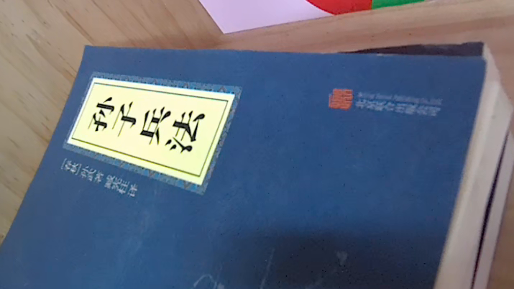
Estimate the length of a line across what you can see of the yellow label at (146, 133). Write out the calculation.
Real span ≈ 3.1 cm
Opposite edges: (136, 167), (161, 84)
Apparent span = sqrt((161 - 136)^2 + (167 - 84)^2) = 87 px
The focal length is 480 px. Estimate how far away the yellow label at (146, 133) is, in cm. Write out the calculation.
Distance from the camera = focal length * real span / apparent span = 480 * 3.1 / 87 = 17.1 cm
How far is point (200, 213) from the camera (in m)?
0.150
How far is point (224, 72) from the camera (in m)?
0.171
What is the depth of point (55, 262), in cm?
18.4
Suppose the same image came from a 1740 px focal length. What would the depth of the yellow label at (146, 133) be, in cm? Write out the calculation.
Distance from the camera = focal length * real span / apparent span = 1740 * 3.1 / 87 = 62.0 cm
